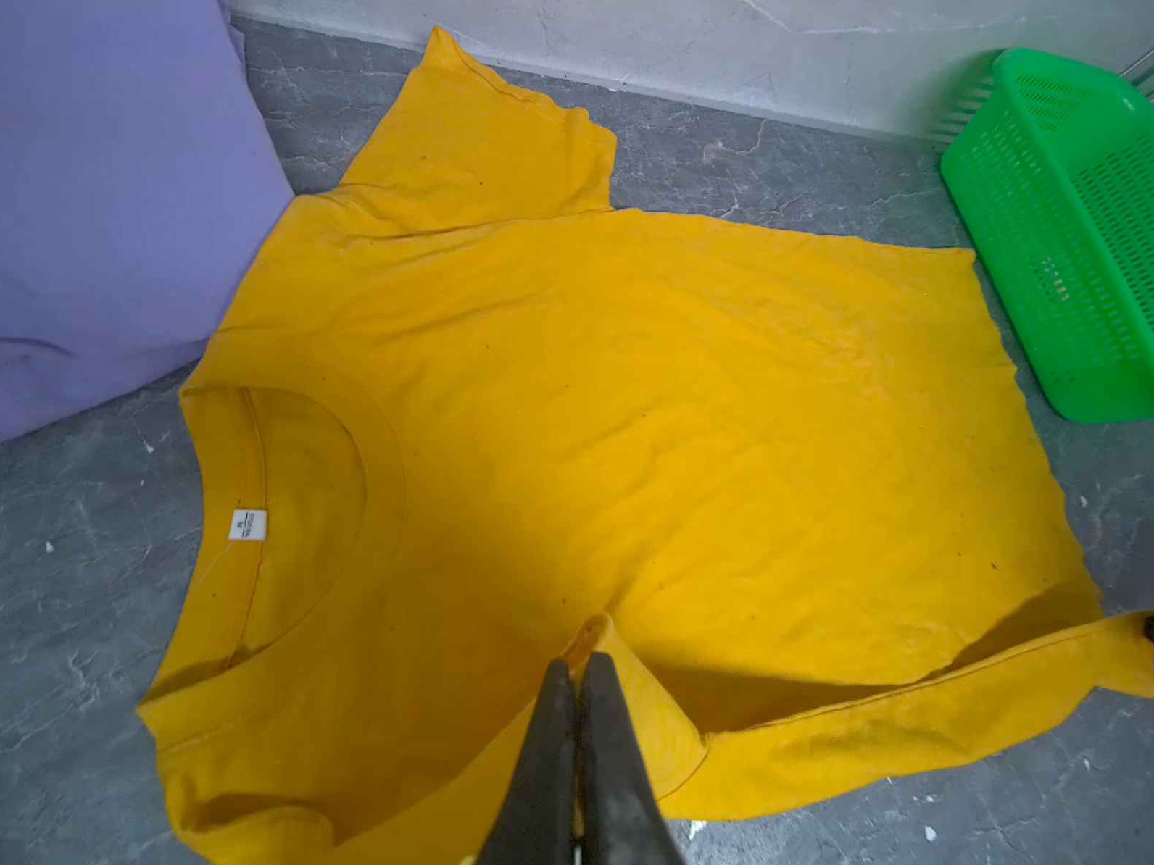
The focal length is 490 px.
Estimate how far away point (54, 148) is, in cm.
23.7
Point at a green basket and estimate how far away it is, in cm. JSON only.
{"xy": [1068, 119], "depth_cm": 54.5}
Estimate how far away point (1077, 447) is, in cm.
45.5
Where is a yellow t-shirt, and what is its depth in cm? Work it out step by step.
Location: (671, 442)
Edge pixels: (542, 96), (669, 814)
Size in the image = √((669 − 542)² + (814 − 96)²) = 729 px
Physical size ≈ 46.2 cm
Depth = focal length × physical size ÷ size in the image = 490 × 46.2 ÷ 729 = 31.1 cm
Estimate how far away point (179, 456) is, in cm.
25.0
